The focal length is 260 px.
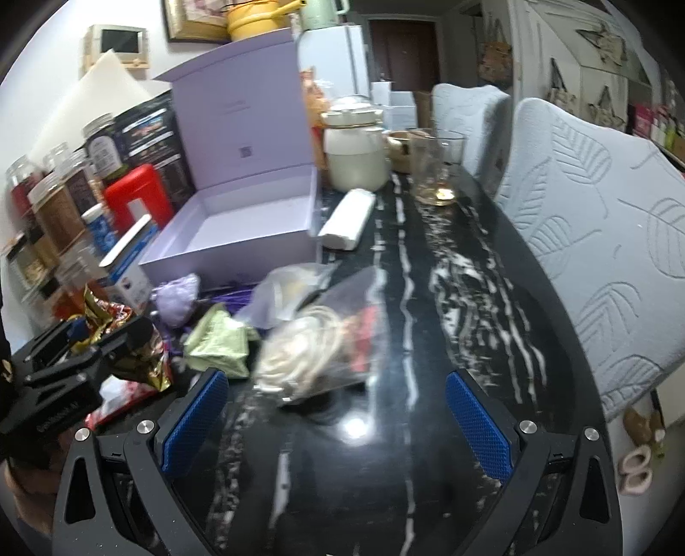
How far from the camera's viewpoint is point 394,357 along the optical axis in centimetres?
20.2

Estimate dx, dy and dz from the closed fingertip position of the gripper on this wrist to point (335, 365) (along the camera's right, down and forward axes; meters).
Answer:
(-0.002, 0.005, 0.015)

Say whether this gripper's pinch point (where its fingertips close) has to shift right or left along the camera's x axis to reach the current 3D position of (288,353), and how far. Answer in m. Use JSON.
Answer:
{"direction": "left", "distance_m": 0.033}

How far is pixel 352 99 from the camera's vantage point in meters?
0.324

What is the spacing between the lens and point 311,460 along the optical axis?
15.1cm

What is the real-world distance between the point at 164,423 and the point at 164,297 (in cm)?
22.2

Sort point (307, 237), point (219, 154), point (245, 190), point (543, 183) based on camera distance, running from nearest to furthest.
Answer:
point (307, 237) < point (543, 183) < point (219, 154) < point (245, 190)

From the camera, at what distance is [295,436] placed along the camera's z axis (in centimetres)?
16.5

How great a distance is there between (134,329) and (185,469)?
0.115 metres

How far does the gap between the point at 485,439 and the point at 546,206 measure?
379 millimetres

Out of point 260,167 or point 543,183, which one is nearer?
point 543,183

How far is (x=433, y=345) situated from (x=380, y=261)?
0.385 feet

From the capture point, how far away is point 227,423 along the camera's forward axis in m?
0.175

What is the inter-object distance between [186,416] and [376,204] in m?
0.379

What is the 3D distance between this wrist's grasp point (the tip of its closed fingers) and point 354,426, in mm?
69

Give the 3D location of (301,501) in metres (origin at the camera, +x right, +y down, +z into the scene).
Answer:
(-0.023, 0.136, 0.130)

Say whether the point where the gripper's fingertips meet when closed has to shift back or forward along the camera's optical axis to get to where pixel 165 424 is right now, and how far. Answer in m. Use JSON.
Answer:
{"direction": "back", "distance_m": 0.063}

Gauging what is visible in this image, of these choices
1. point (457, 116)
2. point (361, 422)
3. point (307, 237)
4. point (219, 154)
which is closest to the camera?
point (361, 422)

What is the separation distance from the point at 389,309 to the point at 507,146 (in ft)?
1.663

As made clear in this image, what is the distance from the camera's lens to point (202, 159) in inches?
14.72

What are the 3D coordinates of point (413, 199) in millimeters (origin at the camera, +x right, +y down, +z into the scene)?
(121, -146, 387)

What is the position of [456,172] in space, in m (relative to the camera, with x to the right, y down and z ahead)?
(0.170, -0.171, 0.321)

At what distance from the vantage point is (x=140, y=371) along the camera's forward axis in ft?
0.497

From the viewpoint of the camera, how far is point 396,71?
8.456 ft

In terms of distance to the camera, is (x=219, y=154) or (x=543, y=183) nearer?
(x=543, y=183)

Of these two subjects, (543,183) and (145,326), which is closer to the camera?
(145,326)

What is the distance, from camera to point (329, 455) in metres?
0.153
